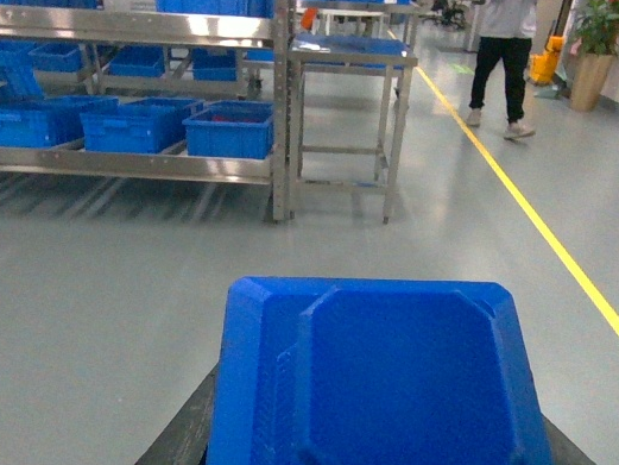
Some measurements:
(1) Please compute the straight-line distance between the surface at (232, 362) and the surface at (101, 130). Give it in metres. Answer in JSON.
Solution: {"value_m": 2.23}
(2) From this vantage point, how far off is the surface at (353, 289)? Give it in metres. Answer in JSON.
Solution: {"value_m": 0.07}
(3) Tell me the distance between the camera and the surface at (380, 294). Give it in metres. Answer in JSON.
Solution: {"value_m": 0.07}
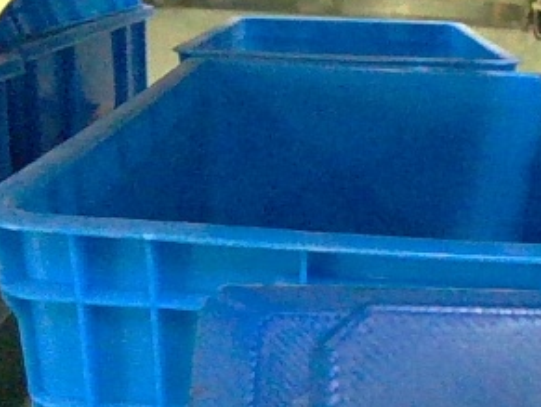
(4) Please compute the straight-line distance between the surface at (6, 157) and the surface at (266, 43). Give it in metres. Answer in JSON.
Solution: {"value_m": 0.52}
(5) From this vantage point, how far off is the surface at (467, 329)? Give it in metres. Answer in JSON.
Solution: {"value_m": 0.06}
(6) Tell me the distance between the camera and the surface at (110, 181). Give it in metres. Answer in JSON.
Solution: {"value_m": 0.38}
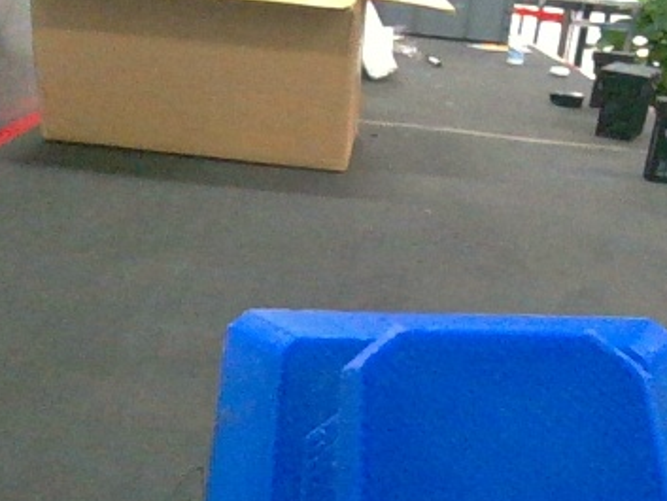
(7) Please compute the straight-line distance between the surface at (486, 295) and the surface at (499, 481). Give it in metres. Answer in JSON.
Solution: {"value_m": 0.73}
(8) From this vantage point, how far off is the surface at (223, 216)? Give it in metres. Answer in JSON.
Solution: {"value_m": 0.92}
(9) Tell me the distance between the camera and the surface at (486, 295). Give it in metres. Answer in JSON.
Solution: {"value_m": 0.78}
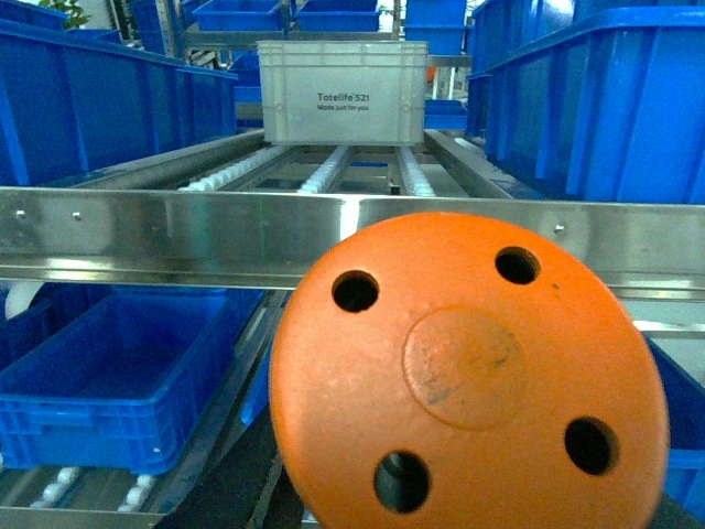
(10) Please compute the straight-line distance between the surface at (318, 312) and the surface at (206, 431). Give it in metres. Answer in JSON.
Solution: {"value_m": 0.88}
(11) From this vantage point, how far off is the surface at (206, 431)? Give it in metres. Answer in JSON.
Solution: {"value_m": 0.85}
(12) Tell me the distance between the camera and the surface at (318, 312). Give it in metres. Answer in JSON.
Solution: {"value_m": 0.08}
